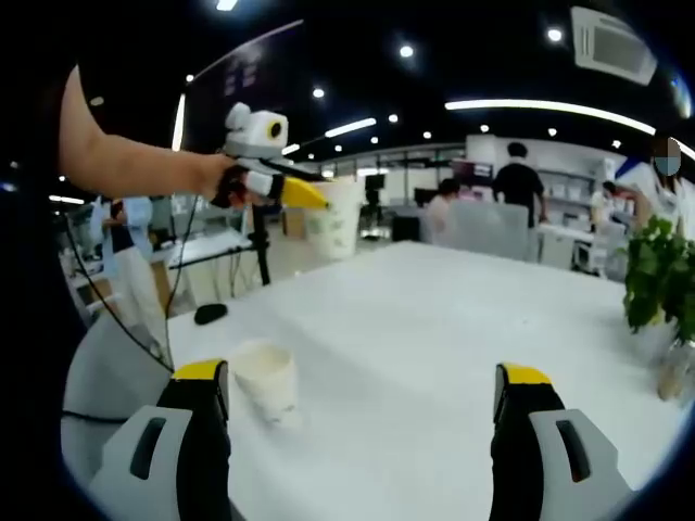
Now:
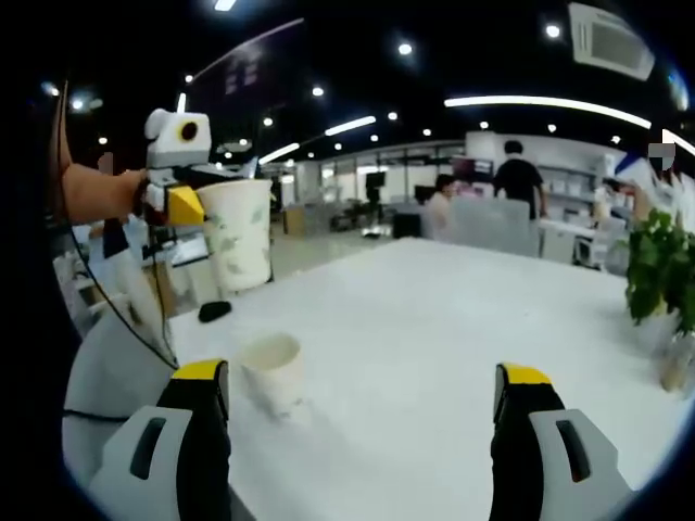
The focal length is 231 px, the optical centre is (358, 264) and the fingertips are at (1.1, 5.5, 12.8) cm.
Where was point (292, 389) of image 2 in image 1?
[283, 396]
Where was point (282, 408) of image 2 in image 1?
[273, 414]
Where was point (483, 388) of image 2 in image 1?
[482, 390]
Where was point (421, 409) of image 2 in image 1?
[417, 415]
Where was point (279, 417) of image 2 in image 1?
[271, 422]
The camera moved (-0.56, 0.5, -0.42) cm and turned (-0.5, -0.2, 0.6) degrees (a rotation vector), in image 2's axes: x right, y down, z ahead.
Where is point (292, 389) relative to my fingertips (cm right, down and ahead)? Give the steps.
Match in image 1: (283, 396)
Lens distortion: too large to triangulate
Depth ≈ 21.7 cm
Right of the camera ≈ -7.2 cm
Down from the camera ≈ 13.7 cm
From the fingertips = (right, down, depth) − fingertips = (-7.2, 13.7, 21.7) − (1.1, 5.5, 12.8) = (-8.3, 8.2, 8.9) cm
Between the fingers? no
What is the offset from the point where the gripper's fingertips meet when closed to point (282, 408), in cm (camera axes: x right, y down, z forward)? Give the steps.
Match in image 1: (273, 414)
Lens distortion: too large to triangulate
Depth ≈ 21.9 cm
Right of the camera ≈ -8.8 cm
Down from the camera ≈ 16.8 cm
From the fingertips = (right, down, depth) − fingertips = (-8.8, 16.8, 21.9) − (1.1, 5.5, 12.8) = (-9.9, 11.3, 9.1) cm
Between the fingers? no
